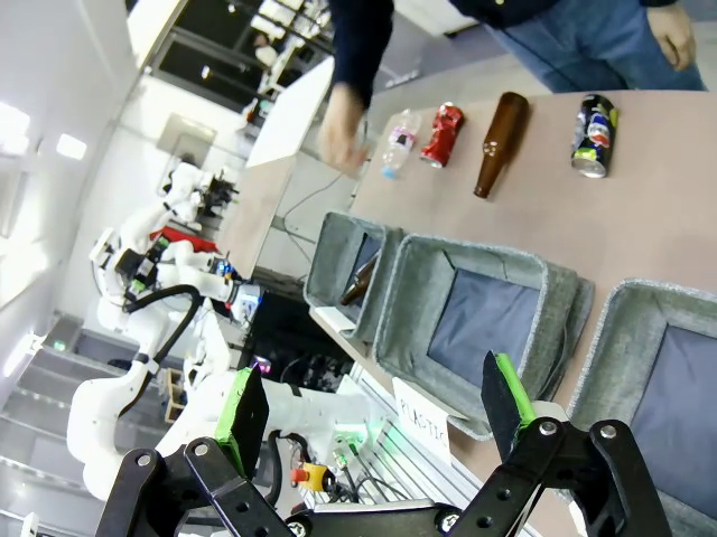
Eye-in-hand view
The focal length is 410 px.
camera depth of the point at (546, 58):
63 centimetres
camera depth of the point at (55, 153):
324 centimetres
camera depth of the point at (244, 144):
513 centimetres
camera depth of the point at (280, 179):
188 centimetres
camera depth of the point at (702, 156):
35 centimetres
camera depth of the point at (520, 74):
196 centimetres
